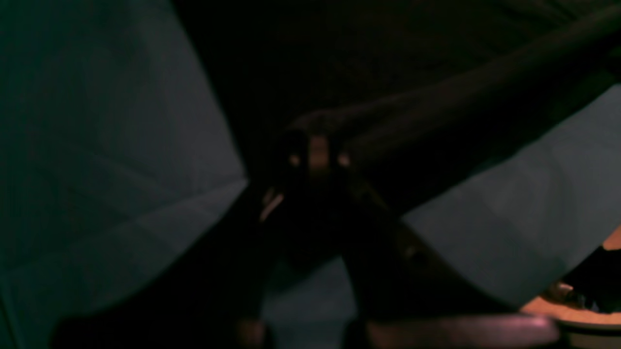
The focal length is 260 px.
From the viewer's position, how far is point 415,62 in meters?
0.254

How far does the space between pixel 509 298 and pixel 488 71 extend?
0.203 metres

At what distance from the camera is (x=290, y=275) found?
19.3cm

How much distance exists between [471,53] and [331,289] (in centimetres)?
26.5

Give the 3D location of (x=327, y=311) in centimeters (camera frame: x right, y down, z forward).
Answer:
(0.9, 9.7, 19.0)

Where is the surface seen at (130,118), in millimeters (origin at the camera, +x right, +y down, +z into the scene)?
(-146, -46, 206)

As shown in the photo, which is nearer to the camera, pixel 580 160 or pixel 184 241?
pixel 184 241

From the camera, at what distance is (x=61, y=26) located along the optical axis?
0.218 m

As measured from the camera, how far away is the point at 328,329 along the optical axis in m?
0.187

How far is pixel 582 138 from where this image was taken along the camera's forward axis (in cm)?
25.7

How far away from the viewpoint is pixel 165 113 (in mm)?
211

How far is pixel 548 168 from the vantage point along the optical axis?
0.243 m

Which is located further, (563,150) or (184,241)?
(563,150)

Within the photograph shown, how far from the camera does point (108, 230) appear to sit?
0.605 ft

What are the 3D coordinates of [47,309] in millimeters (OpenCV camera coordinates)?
(-176, 87, 169)

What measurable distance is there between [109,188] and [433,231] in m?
0.250

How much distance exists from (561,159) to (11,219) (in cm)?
45.3

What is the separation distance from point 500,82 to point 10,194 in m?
0.406

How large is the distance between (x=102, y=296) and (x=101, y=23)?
22.2 cm

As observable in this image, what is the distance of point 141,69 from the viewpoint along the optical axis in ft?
0.714

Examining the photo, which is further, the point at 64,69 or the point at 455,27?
the point at 455,27
